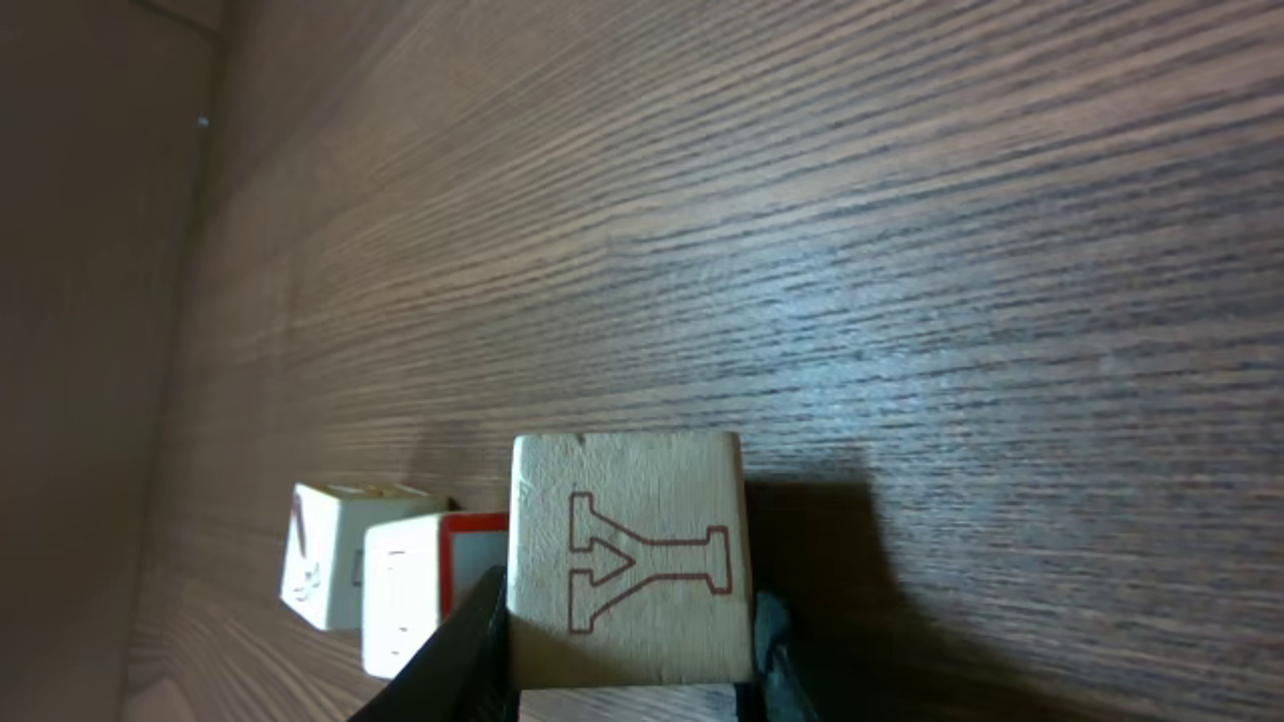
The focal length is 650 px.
Width of the hammer-picture cube near <630, 590> please. Use a full sentence. Width-wise, the hammer-picture cube near <630, 590> comes in at 1.2 inches.
Roughly how far is the hammer-picture cube near <630, 590> from the whitish block near <336, 510> in the actual scene? Use a full sentence. The direct distance between the hammer-picture cube near <630, 590> and the whitish block near <336, 510> works out to 3.9 inches.
Hey, which is nearer the camera, the hammer-picture cube near <630, 590> or the whitish block near <336, 510>? Use a full sentence. Between the whitish block near <336, 510> and the hammer-picture cube near <630, 590>, the nearer to the camera turns out to be the hammer-picture cube.
